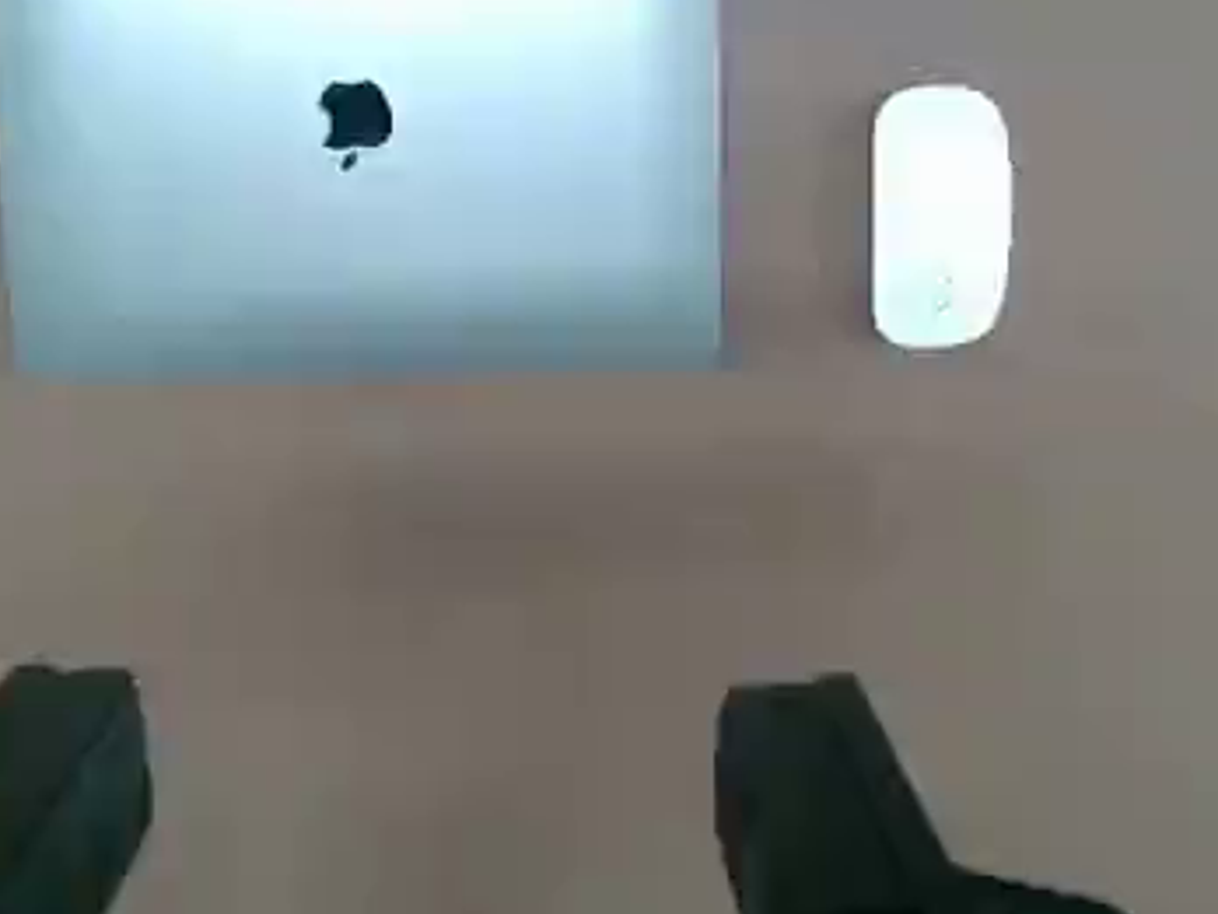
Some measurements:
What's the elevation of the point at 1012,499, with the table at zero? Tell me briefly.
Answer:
Measured up from the table, the point at 1012,499 is at 0 mm.
